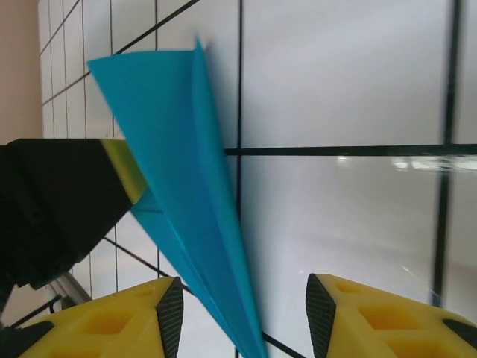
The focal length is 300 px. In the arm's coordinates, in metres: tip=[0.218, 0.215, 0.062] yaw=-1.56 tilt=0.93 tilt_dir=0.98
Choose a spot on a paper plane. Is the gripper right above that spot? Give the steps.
Paper plane: pixel (195, 187)
Spot straight below the gripper: (333, 260)
Error right in the picture: about -0.064 m
Error up in the picture: about 0.033 m
Picture right, in the arm's axes = (cos(yaw), sin(yaw)) = (cos(-1.56), sin(-1.56)) = (0.011, -1.000)
Picture up, in the arm's axes = (-sin(yaw), cos(yaw)) = (1.000, 0.011)
Move = error right * picture right + error up * picture up = -0.064 * (0.011, -1.000) + 0.033 * (1.000, 0.011) = (0.032, 0.064) m
New position = tip + move = (0.218, 0.215) + (0.032, 0.064) = (0.250, 0.279) m
Distance to move = sqrt(0.032^2 + 0.064^2) = 0.072 m
Lined up (within 0.02 m)? 0.072 >= 0.02, so no
